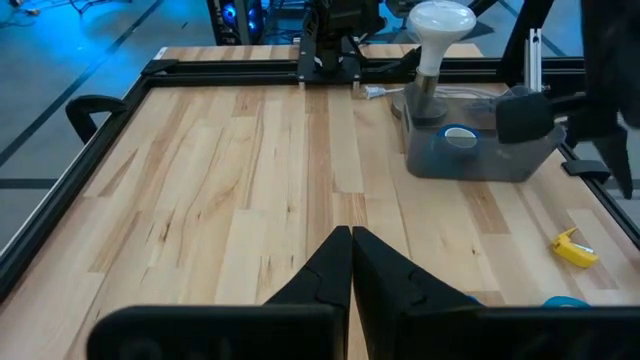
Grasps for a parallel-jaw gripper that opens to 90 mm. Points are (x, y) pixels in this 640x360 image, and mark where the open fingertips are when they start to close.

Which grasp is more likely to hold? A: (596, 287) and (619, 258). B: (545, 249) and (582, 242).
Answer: B

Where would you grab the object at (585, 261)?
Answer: [[540, 251], [600, 253]]

